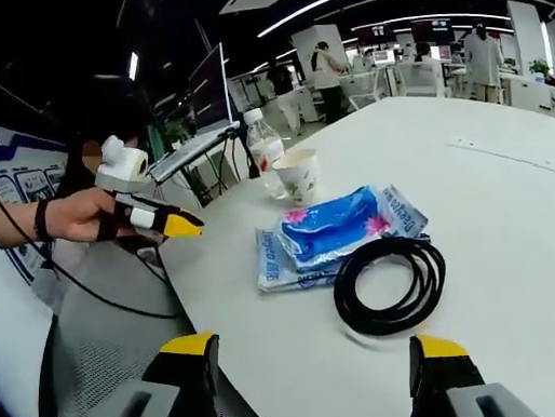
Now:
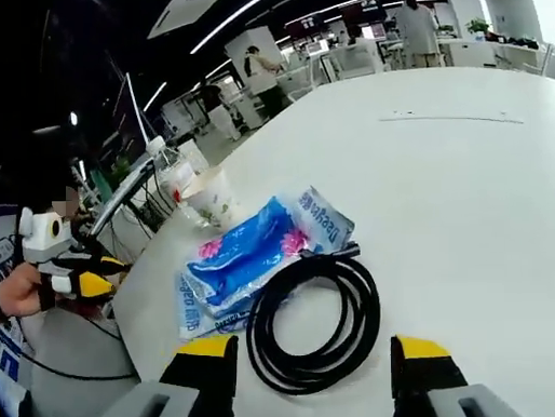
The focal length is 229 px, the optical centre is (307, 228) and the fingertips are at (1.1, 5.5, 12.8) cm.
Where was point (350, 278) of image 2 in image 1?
[424, 258]
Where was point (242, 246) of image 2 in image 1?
[332, 219]
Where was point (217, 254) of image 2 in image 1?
[305, 221]
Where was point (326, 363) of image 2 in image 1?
[396, 317]
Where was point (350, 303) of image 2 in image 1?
[418, 277]
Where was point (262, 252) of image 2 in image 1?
[347, 227]
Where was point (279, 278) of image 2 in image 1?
[362, 249]
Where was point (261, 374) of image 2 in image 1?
[344, 318]
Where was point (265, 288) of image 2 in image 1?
[351, 255]
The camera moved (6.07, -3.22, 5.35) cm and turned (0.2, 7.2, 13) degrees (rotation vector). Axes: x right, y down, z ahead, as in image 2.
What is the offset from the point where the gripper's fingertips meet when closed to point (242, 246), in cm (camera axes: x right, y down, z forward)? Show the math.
Match in image 1: (332, 219)
Lens distortion: small
Corrected for the turn = (332, 219) rotated by (-0.2, -7.2, -13) degrees = (301, 218)
Shift in x = 301 − 242 = 59 px
Pixels from centre = 301 − 307 = -6 px
Depth = (focal length × move right − pixels from centre × move ahead) / shift = (229 × 6.07 − (-6) × 5.35) / 59 = (1390.03 − (-32.1)) / 59 = 1422.13 / 59 = 24.1 cm
Right of the camera ≈ -7.1 cm
Down from the camera ≈ 2.0 cm
From the fingertips = (right, down, depth) − fingertips = (-7.1, 2.0, 24.1) − (1.1, 5.5, 12.8) = (-8.2, -3.5, 11.3) cm
Between the fingers? no
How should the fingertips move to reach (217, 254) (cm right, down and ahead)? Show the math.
Match in image 1: (305, 221)
Lens distortion: too large to triangulate
Depth by eye ≈ 25.2 cm
Right of the camera ≈ -10.6 cm
Down from the camera ≈ 3.0 cm
From the fingertips = (right, down, depth) − fingertips = (-10.6, 3.0, 25.2) − (1.1, 5.5, 12.8) = (-11.7, -2.5, 12.4) cm
Between the fingers? no
